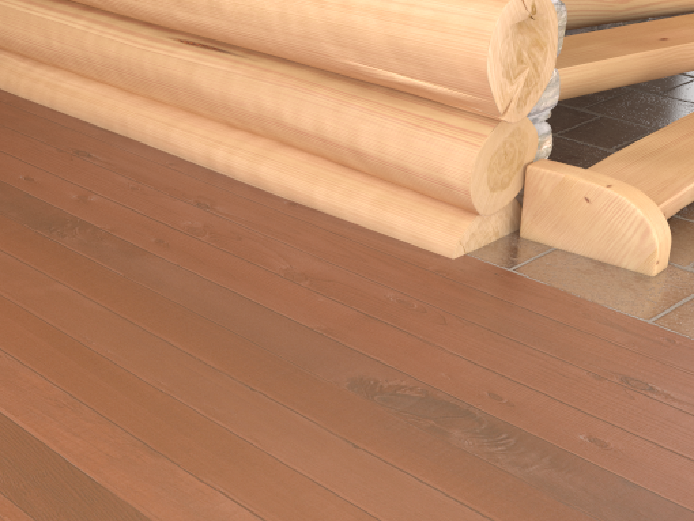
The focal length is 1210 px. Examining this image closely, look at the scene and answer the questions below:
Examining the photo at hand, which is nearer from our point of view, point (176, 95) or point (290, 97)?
point (290, 97)

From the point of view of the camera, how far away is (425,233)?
4.26m

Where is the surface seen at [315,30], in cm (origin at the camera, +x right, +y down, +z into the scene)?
(-12, -81, 433)

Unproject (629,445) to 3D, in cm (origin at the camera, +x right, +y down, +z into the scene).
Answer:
(72, 48, 317)

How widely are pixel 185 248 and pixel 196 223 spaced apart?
0.22m

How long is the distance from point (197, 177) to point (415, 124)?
3.43ft

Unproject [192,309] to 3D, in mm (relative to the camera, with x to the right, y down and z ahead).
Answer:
(-490, 155, 3803)

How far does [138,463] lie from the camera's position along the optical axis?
3020 mm

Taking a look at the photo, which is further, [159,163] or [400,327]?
[159,163]

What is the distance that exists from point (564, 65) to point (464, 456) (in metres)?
2.01

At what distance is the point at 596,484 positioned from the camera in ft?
9.86

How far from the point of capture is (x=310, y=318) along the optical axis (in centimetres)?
376

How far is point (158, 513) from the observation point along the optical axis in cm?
283

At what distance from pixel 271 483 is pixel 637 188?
193 centimetres

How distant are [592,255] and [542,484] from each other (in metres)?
1.38

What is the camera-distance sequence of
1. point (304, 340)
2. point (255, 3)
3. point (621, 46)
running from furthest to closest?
point (621, 46)
point (255, 3)
point (304, 340)

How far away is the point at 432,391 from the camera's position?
11.1 ft

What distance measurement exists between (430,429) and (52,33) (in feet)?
10.7

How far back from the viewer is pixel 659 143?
4.70m

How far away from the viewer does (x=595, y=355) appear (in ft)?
11.8

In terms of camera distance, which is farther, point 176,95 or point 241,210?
point 176,95

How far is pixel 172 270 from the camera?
4066 millimetres

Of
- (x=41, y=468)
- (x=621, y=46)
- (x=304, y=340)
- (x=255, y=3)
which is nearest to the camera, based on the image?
(x=41, y=468)
